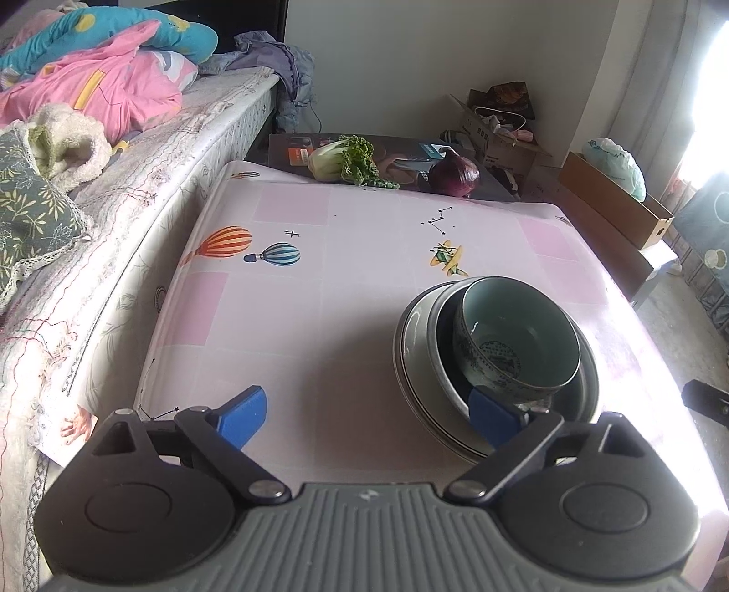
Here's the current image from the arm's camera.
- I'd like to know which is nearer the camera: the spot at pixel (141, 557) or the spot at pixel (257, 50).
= spot at pixel (141, 557)
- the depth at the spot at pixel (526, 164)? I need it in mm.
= 1475
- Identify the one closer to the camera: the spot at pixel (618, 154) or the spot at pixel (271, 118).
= spot at pixel (618, 154)
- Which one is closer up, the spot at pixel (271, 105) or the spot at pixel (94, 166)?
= spot at pixel (94, 166)
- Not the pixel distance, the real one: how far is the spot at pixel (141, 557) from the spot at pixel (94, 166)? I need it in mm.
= 548
